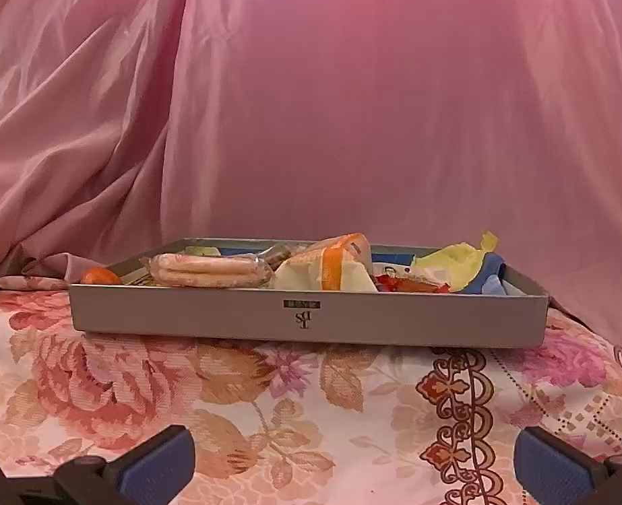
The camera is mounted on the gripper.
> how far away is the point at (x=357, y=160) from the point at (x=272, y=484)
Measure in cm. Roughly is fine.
It's about 41 centimetres.
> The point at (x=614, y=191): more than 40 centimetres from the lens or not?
Yes
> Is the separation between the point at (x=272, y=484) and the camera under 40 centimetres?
Yes
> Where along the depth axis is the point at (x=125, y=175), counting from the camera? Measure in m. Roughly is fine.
It's about 0.58 metres away.
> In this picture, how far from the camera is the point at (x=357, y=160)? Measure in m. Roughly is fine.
It's about 0.59 metres away.
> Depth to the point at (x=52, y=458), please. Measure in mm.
Estimated at 290 millimetres.
